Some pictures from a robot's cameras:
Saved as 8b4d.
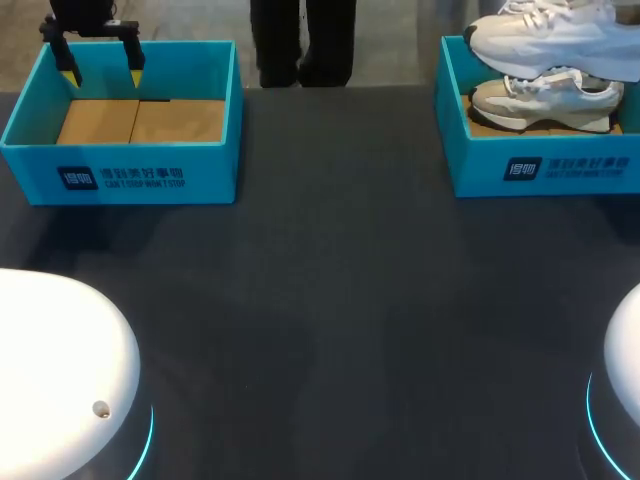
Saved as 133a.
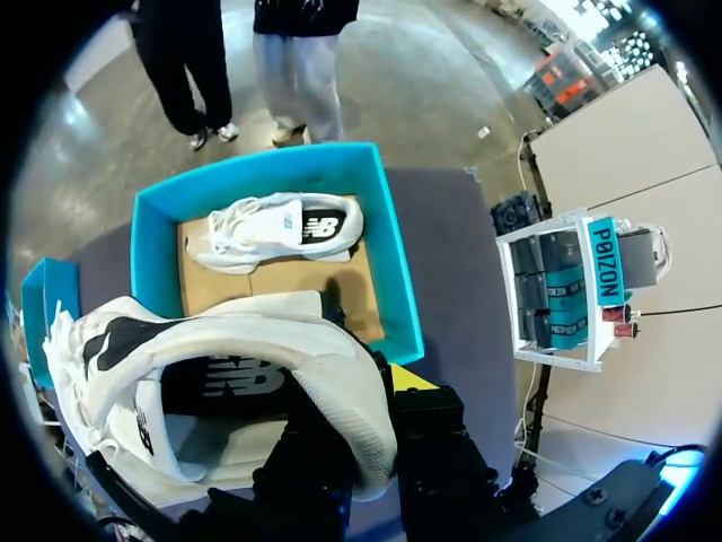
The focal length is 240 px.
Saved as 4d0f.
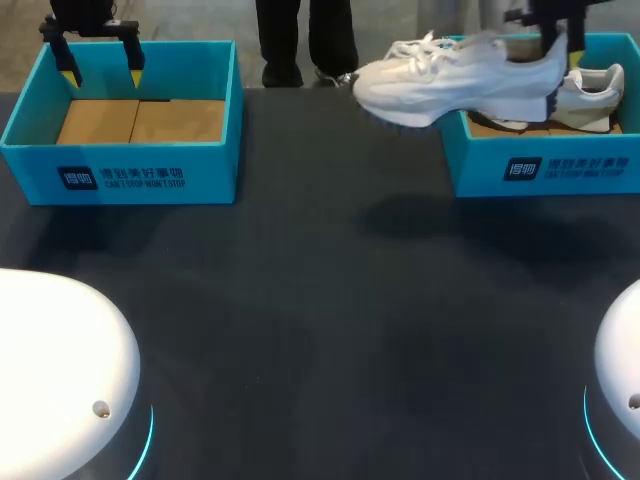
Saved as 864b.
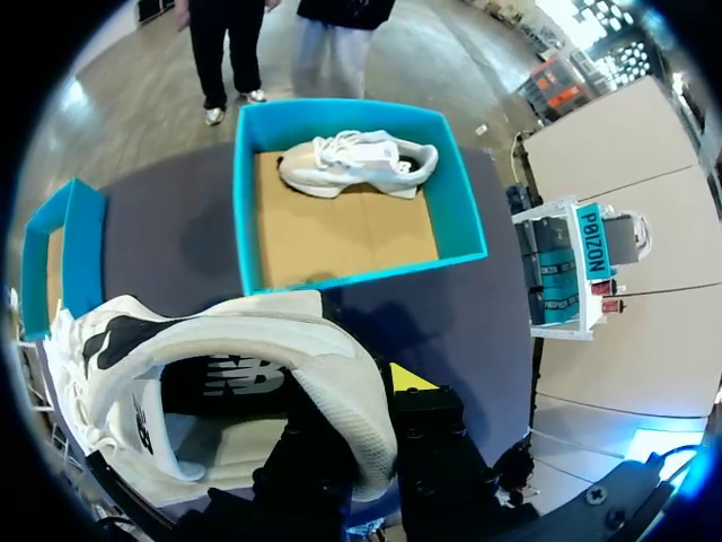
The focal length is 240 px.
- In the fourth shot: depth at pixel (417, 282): 481 millimeters
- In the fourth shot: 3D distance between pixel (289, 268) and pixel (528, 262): 1492 millimeters
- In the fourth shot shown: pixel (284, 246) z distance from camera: 392 millimeters
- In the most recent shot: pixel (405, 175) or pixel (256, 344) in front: pixel (256, 344)
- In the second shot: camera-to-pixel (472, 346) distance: 466 millimeters
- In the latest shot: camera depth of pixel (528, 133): 2099 millimeters
